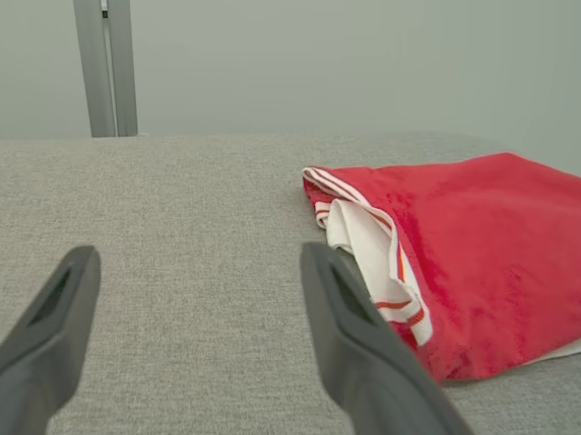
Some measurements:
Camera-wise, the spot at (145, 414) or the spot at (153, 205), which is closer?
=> The spot at (145, 414).
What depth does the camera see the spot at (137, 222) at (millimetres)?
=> 314mm.
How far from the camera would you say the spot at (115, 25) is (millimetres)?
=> 669mm.
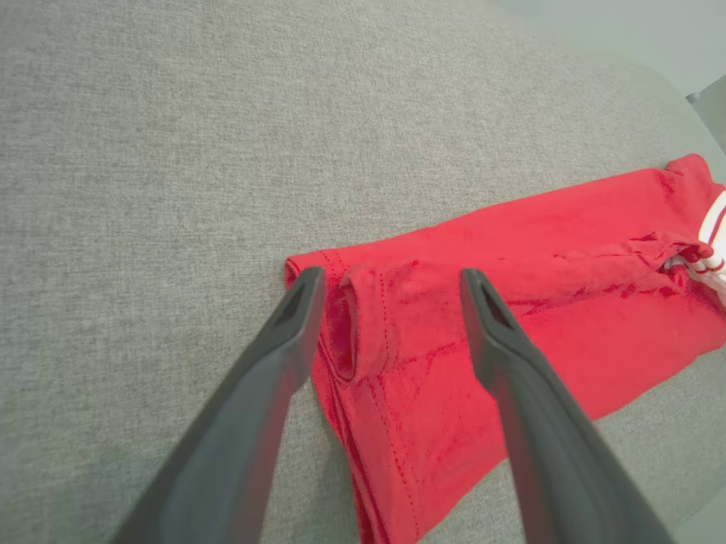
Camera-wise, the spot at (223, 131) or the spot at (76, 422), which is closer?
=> The spot at (76, 422).
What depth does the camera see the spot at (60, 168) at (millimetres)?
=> 141mm.
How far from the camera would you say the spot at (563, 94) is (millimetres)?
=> 317mm.
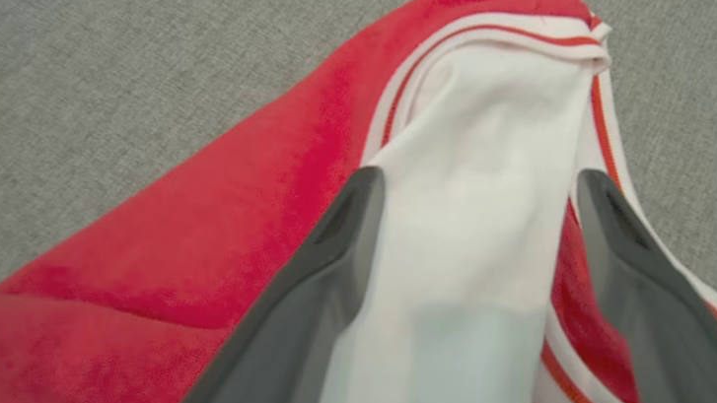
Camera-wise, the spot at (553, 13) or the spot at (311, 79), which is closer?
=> The spot at (553, 13).
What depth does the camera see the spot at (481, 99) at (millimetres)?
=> 110mm.
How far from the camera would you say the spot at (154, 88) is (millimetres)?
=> 169mm.
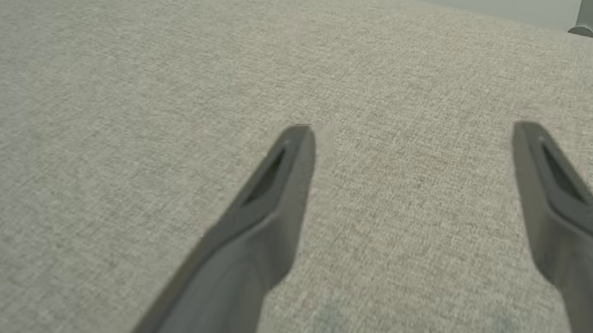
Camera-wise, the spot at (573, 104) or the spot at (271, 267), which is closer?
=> The spot at (271, 267).
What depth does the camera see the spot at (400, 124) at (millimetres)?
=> 203mm.
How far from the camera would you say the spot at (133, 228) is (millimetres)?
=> 179mm.
